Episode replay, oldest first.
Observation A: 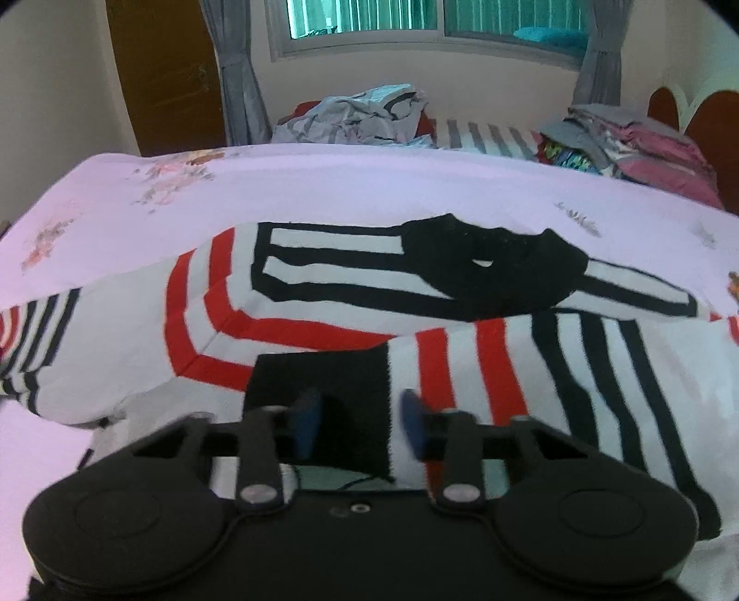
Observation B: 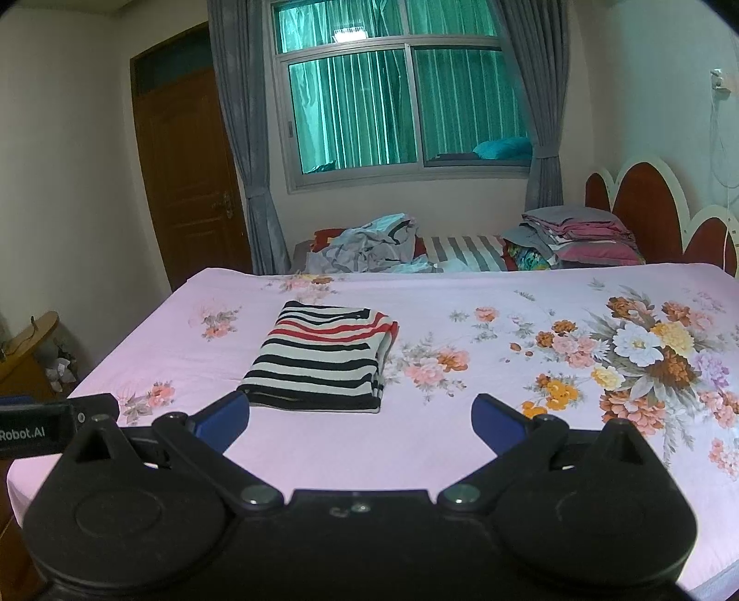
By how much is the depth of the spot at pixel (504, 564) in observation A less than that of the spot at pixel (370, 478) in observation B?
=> 35.1 cm
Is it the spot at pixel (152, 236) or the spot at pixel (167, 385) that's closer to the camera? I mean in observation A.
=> the spot at pixel (167, 385)
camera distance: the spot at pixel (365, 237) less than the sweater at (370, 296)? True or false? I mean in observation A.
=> false
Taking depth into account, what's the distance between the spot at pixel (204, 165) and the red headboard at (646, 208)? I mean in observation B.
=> 272.6 cm
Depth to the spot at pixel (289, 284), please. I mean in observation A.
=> 24.7 cm
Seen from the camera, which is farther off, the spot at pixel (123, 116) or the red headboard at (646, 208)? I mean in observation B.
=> the spot at pixel (123, 116)
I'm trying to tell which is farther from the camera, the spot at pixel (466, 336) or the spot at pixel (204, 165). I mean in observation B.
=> the spot at pixel (204, 165)
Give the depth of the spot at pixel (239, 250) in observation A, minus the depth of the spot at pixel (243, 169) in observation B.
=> -170.0 cm
